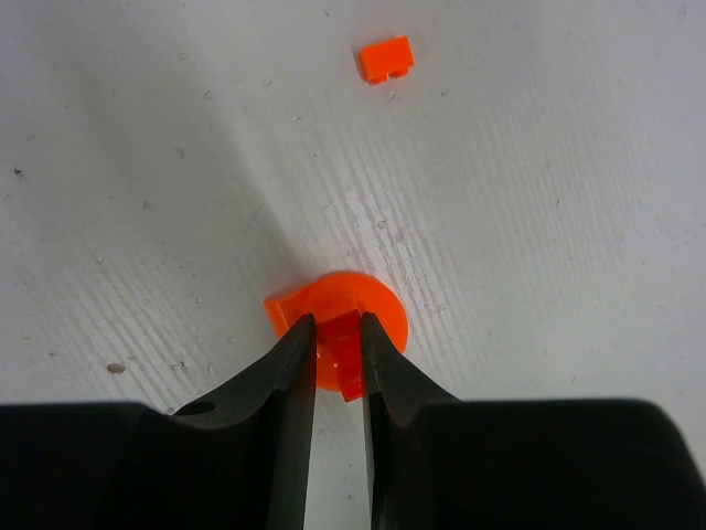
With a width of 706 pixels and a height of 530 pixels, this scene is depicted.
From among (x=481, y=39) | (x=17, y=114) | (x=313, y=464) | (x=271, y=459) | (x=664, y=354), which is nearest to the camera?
(x=271, y=459)

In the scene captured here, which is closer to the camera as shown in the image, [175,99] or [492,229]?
[175,99]

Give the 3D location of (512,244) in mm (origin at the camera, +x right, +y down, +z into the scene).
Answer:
(62, -9, 173)

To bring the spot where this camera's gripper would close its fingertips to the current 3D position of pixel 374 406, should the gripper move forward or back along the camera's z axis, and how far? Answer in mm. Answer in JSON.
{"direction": "back", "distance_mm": 74}

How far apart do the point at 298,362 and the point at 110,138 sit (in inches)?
3.80

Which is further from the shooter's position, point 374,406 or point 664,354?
point 664,354

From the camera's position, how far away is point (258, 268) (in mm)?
155

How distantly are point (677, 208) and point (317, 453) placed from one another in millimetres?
184

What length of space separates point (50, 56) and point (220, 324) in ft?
0.319

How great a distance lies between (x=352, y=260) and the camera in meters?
0.161

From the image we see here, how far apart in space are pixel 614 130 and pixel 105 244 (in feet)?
0.635

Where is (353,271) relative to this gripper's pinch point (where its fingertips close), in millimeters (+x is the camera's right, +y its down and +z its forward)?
(5, -18, 13)

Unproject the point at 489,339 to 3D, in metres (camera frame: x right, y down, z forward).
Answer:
(0.055, 0.029, 0.180)

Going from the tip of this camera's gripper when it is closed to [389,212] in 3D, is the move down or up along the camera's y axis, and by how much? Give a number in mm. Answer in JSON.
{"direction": "up", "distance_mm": 40}

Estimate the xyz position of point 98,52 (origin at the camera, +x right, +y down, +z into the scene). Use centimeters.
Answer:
(-7.8, -6.6, 13.1)

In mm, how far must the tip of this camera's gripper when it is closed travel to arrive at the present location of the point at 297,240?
34

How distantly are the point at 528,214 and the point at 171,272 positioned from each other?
13.5 centimetres

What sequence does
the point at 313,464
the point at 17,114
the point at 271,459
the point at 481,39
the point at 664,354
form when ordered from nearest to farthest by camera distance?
the point at 271,459
the point at 17,114
the point at 481,39
the point at 313,464
the point at 664,354

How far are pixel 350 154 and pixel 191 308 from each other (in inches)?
3.06

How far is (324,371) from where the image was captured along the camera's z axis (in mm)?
153

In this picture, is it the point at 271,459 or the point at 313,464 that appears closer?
the point at 271,459

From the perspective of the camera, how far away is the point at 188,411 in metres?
0.073

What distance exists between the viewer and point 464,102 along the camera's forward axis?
0.514ft

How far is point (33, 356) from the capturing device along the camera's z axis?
14.6cm

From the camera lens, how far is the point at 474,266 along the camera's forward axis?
0.172 metres

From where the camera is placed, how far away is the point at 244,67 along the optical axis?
0.140 metres

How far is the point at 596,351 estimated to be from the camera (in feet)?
0.632
